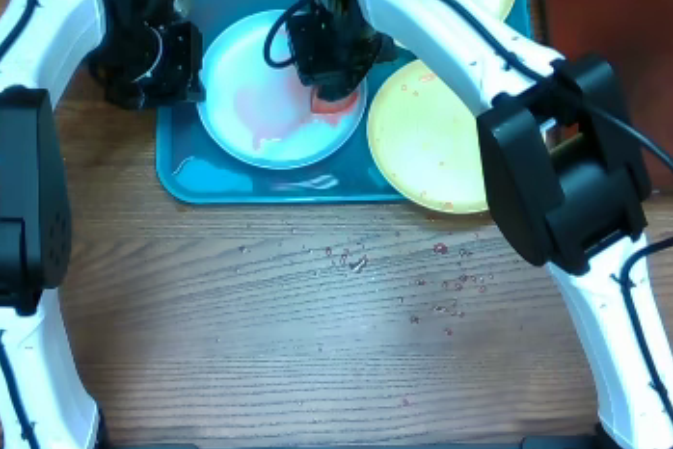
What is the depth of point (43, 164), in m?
0.516
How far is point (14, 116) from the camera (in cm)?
50.7
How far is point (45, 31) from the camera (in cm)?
59.7
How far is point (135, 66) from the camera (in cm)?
81.2
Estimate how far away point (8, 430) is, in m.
0.635
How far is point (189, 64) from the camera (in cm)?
83.7
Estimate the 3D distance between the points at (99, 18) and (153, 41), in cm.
14.4
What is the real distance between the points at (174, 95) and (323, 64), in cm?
14.8
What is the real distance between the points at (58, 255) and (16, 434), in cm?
17.6
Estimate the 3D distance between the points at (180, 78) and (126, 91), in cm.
6.2
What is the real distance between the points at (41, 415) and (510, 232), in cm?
35.4
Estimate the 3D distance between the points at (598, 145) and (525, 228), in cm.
7.5
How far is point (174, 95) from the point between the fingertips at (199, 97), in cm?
8.6
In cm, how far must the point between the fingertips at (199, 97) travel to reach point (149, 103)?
8.7
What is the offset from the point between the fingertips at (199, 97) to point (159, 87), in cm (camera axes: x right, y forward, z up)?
-2.8, -10.0, 0.7
